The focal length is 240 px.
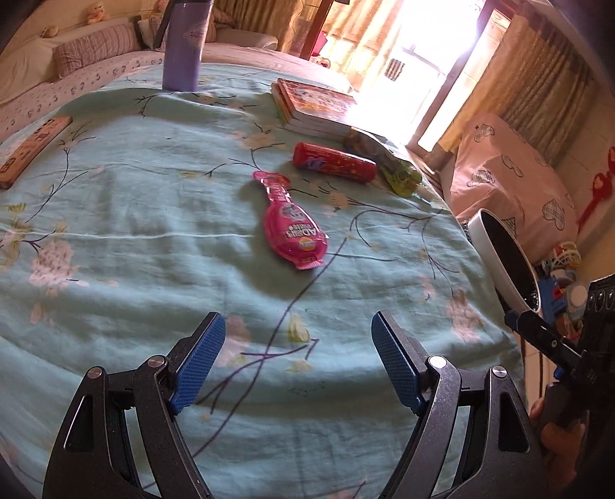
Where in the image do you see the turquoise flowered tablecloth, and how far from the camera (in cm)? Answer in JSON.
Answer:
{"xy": [135, 230], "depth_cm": 14.2}

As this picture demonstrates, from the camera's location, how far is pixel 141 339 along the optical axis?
0.345ft

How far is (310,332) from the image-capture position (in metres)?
0.139

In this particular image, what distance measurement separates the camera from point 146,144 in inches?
7.80

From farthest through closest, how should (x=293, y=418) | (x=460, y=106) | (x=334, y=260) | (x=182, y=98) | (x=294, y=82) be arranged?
(x=460, y=106) → (x=294, y=82) → (x=182, y=98) → (x=334, y=260) → (x=293, y=418)

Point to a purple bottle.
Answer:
(183, 46)

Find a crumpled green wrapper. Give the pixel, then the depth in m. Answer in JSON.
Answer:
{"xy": [400, 173], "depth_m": 0.284}

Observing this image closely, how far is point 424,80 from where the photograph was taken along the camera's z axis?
7.357ft

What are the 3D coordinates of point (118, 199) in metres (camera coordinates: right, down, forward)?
(-0.144, -0.043, 0.151)

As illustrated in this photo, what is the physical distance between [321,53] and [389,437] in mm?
3958

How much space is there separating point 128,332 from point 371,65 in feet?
12.294

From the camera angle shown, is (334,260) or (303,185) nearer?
(334,260)

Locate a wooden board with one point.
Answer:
(31, 152)

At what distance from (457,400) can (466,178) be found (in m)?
1.560

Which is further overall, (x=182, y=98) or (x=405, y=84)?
(x=405, y=84)

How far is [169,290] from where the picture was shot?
0.417ft

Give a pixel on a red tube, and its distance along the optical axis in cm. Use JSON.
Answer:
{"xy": [333, 162], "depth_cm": 23.0}

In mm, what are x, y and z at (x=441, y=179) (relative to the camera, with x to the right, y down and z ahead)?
(1226, -609, 1660)

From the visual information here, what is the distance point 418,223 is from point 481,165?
1.367m

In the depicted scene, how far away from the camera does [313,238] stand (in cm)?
16.8

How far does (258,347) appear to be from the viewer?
12.4 centimetres

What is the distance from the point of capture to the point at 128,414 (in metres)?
0.077

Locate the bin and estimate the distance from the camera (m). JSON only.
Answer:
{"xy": [484, 246], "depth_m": 0.245}
